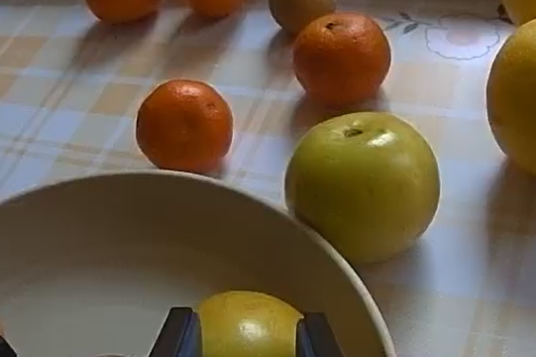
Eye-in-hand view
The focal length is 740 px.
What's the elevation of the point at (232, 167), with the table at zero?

~0.0 centimeters

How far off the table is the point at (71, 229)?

~1.5 centimeters

